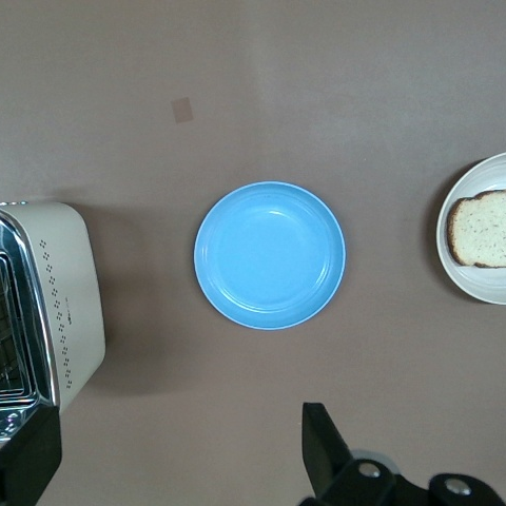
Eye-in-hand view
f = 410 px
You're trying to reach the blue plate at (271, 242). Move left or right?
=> right
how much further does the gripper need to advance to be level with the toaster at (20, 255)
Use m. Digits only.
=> 0.236
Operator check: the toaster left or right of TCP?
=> left
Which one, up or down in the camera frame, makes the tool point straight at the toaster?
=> up
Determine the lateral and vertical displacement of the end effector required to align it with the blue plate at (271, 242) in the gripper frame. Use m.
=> 0.093 to the right, 0.048 up
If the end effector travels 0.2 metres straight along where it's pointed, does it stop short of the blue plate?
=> yes
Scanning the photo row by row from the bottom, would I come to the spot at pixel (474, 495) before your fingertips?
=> yes
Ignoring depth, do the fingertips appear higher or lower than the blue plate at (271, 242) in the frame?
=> lower
